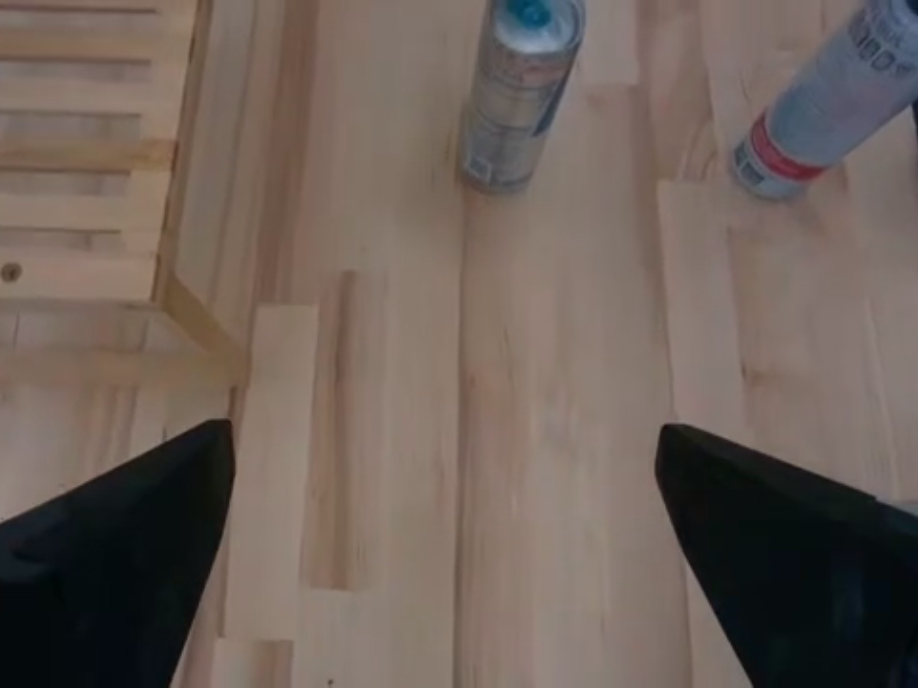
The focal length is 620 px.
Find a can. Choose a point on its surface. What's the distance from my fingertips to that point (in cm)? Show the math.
Where the fingertips would meet: pixel (463, 458), depth ≈ 11.0 cm
Can: pixel (905, 39), depth ≈ 29.9 cm
Ahead = object depth - fingertip depth = 29.9 - 11.0 = 18.9 cm
Right of the fingertips ≈ 23.4 cm
Down from the fingertips ≈ -17.1 cm
Distance = √(ahead² + right² + down²) = √(18.9² + 23.4² + (-17.1)²) = 34.6 cm
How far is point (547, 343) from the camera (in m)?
0.41
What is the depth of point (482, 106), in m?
0.36
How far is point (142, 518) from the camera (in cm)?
7.1
